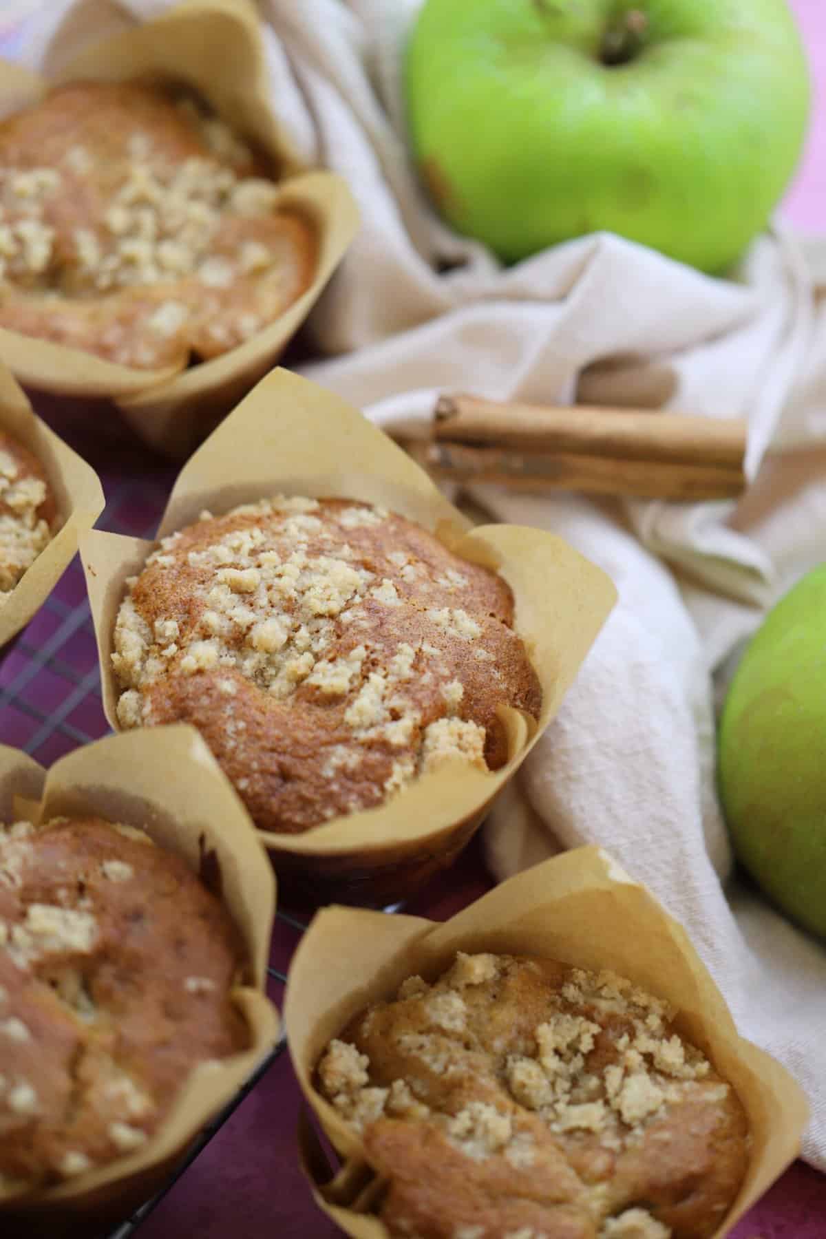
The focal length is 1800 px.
Input: Give me the range from the camera to the cinnamon stick at (577, 472).
Output: 37.7 cm
Input: How far is the parchment paper liner at (374, 473) from me, looking through this camera?
Output: 35.0 cm
Input: Compared with the apple muffin at (320, 656), is the point at (404, 10) closer to the camera?
Output: nope
Input: Let me know the depth of the point at (567, 819).
Output: 34.5 cm
Input: What's the depth to the point at (282, 101)?
Output: 40.0 cm
